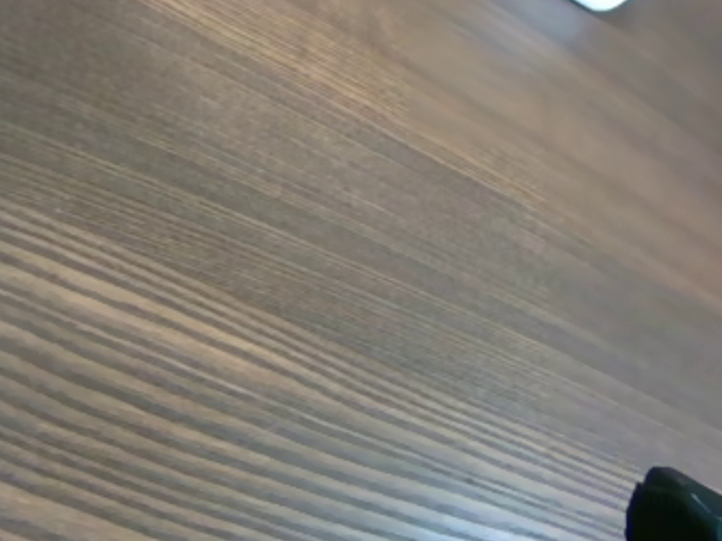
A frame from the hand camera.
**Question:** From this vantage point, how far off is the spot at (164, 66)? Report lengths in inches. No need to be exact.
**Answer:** About 12 inches

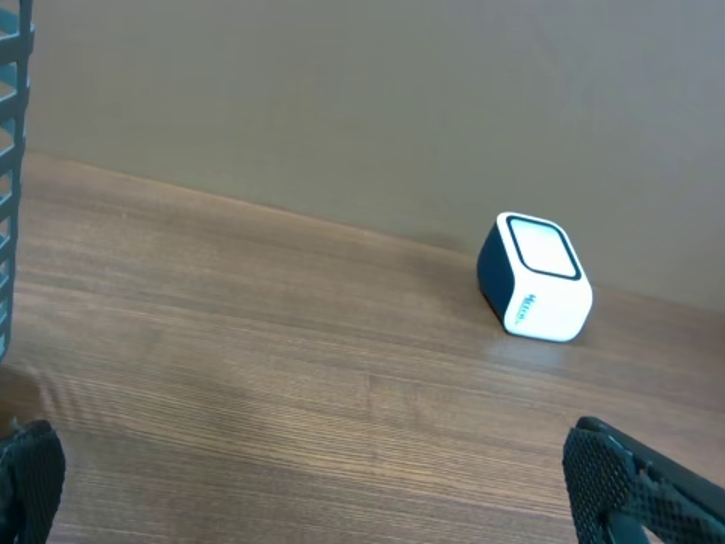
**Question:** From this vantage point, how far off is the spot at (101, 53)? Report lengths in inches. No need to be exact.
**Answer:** About 20 inches

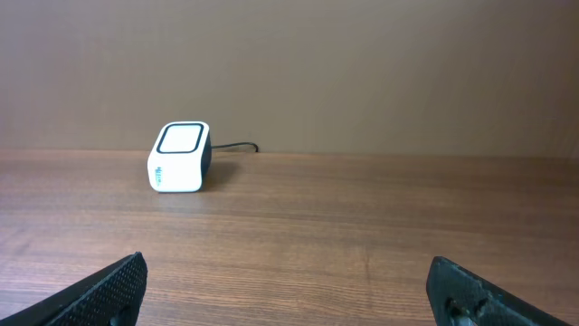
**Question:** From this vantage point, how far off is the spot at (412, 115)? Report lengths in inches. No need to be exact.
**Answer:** About 23 inches

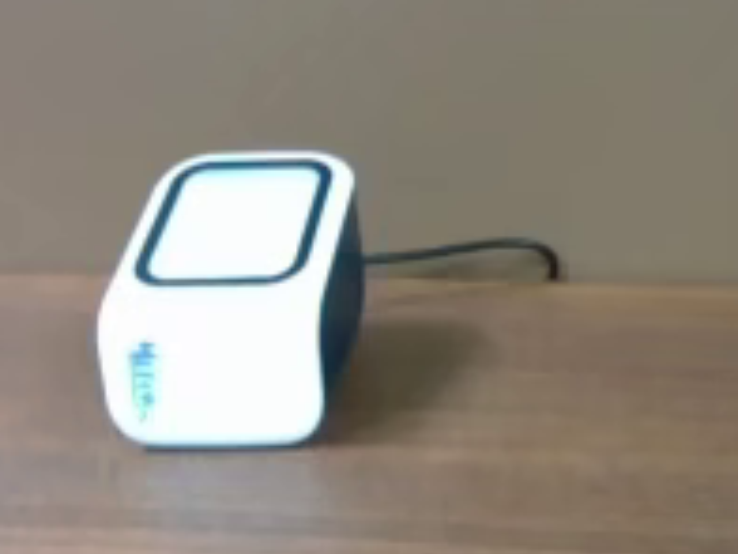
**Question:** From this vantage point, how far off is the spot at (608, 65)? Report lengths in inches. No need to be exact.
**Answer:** About 23 inches

